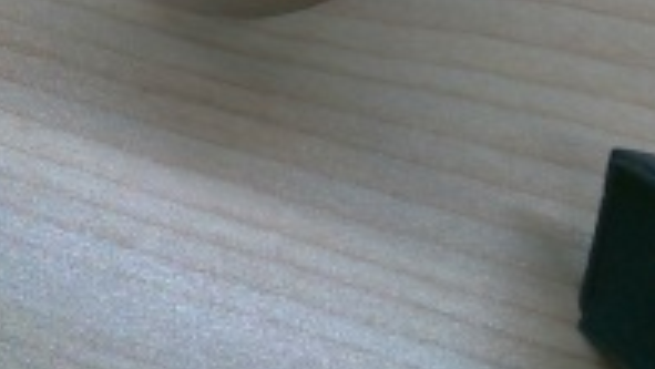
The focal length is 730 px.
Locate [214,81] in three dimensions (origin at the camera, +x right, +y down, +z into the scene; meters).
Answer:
(-0.018, -0.016, 0.113)

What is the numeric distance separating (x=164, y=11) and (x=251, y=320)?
53 mm

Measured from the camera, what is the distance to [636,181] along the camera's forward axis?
0.277 ft

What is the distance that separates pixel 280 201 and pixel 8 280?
41 mm

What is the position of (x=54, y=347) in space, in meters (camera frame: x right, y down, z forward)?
(-0.037, 0.022, 0.094)

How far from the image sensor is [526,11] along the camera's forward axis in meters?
0.128

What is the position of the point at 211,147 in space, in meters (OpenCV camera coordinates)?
(-0.018, -0.006, 0.109)

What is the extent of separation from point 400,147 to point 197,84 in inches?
1.29

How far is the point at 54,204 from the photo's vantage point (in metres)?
0.101

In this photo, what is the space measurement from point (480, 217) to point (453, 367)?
0.073 ft

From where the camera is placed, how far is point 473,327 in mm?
106

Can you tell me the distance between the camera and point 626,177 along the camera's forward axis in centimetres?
8.6

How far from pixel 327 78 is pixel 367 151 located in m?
0.014

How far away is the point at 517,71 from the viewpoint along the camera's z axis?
12.3cm

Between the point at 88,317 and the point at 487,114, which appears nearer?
the point at 88,317

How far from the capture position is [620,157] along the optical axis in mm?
87

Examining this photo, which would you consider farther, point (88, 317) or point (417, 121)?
point (417, 121)

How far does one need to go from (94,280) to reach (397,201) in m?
0.045

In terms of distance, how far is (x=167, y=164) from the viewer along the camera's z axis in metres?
0.107

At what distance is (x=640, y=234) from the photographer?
0.085 m
